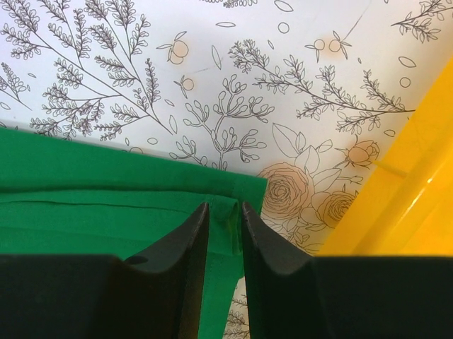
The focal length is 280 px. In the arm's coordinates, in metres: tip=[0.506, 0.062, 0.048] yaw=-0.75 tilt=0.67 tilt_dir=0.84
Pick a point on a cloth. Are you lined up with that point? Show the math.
Cloth: at (74, 198)
Where the gripper would land if lowered straight down: (225, 195)
Gap right in the image ≈ -0.095 m
Gap up in the image ≈ -0.002 m
Image right, in the arm's axes = (cos(yaw), sin(yaw)) = (cos(-0.75), sin(-0.75)) = (0.732, -0.682)
Image up, in the arm's axes = (-sin(yaw), cos(yaw)) = (0.682, 0.732)
Move = gap right · image right + gap up · image up = -0.095 · (0.732, -0.682) + (-0.002) · (0.682, 0.732) = (-0.071, 0.063) m
New position = tip + move = (0.506, 0.062) + (-0.071, 0.063) = (0.435, 0.125) m
Length of the move = √((-0.071)² + 0.063²) = 0.095 m
Lined up (within 0.02 m)? 0.095 ≥ 0.02, so no
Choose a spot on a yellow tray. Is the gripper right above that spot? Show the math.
Yellow tray: at (400, 217)
Where the gripper would land if lowered straight down: (225, 195)
Gap right in the image ≈ 0.075 m
Gap up in the image ≈ 0.007 m (as if seen from straight overhead; perspective puts the point's pixel below the landing spot)
Image right, in the arm's axes = (cos(yaw), sin(yaw)) = (cos(-0.75), sin(-0.75)) = (0.732, -0.682)
Image up, in the arm's axes = (-sin(yaw), cos(yaw)) = (0.682, 0.732)
Move = gap right · image right + gap up · image up = 0.075 · (0.732, -0.682) + 0.007 · (0.682, 0.732) = (0.060, -0.046) m
New position = tip + move = (0.506, 0.062) + (0.060, -0.046) = (0.566, 0.016) m
Length of the move = √(0.060² + (-0.046)²) = 0.076 m
Lined up (within 0.02 m)? 0.076 ≥ 0.02, so no
